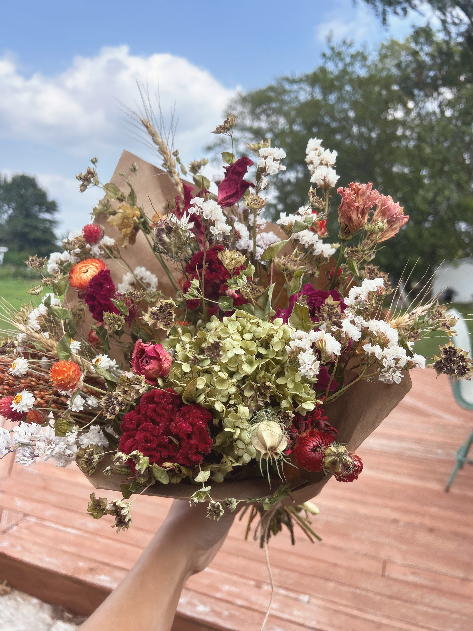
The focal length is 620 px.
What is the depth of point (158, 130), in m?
0.673
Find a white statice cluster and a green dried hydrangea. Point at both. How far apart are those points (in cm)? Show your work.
White statice cluster: pixel (48, 443), depth ~ 55.5 cm
Green dried hydrangea: pixel (238, 376), depth ~ 54.2 cm
Difference in the image plane ~ 17.9 cm
Depth difference = 55.5 - 54.2 = 1.3 cm
Total distance = sqrt(difference in the image plane**2 + depth difference**2) = sqrt(17.9**2 + 1.3**2) = 17.9 cm
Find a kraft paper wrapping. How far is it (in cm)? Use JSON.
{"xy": [339, 413], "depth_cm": 61.0}
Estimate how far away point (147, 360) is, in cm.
55.0
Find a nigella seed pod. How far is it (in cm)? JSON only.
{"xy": [269, 439], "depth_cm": 50.4}
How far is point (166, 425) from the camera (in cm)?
52.8
